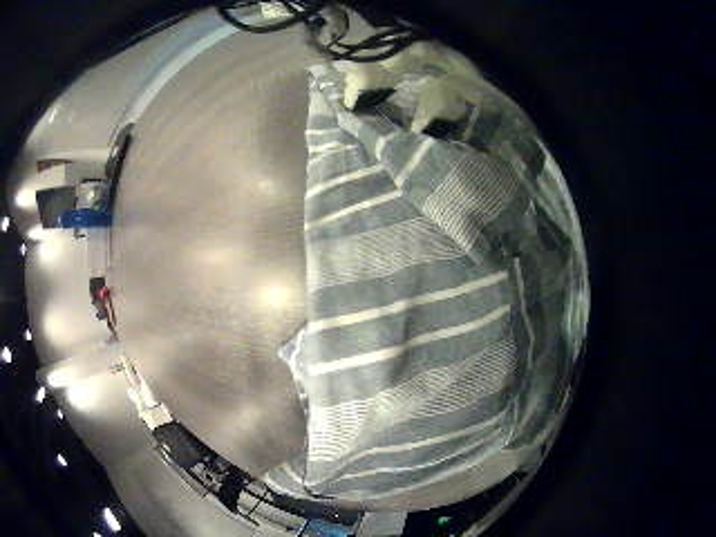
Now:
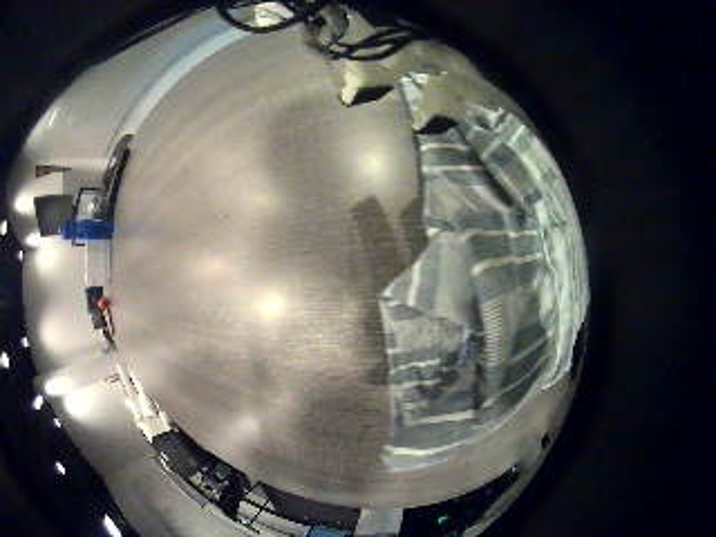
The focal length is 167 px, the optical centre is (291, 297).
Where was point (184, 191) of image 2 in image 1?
[185, 174]
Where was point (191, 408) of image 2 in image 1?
[190, 404]
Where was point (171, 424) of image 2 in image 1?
[172, 415]
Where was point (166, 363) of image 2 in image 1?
[166, 354]
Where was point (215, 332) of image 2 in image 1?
[215, 323]
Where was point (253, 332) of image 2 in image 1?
[256, 324]
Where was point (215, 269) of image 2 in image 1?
[216, 254]
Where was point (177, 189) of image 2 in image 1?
[179, 172]
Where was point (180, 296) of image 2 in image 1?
[179, 285]
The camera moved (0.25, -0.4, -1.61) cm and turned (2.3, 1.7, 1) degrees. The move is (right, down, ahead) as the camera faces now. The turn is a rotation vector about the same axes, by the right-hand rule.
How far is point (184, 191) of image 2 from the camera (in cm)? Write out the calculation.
In image 1: (185, 174)
Lens distortion: too large to triangulate
Depth ~ 16.5 cm
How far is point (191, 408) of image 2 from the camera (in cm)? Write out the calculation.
In image 1: (190, 404)
Lens distortion: too large to triangulate
Depth ~ 23.3 cm
